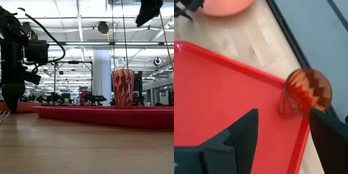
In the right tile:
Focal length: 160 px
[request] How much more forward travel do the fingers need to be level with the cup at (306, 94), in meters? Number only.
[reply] 0.242
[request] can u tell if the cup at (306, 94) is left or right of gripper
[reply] right
